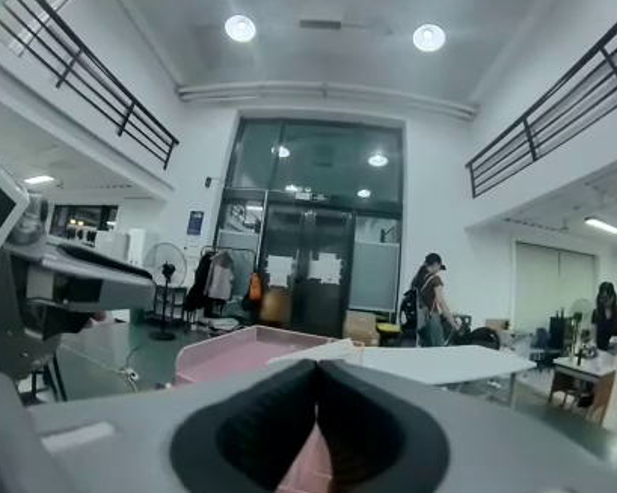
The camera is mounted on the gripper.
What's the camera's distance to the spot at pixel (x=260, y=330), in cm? It's roughly 64.1 centimetres from the lens.
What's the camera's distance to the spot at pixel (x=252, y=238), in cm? It's roughly 416.3 centimetres from the lens.
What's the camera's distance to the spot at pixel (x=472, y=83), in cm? It's roughly 313.4 centimetres from the lens.
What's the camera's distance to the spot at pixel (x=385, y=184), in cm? It's roughly 419.5 centimetres from the lens.
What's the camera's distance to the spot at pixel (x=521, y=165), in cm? It's roughly 237.5 centimetres from the lens.
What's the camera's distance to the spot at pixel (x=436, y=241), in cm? It's roughly 363.7 centimetres from the lens.
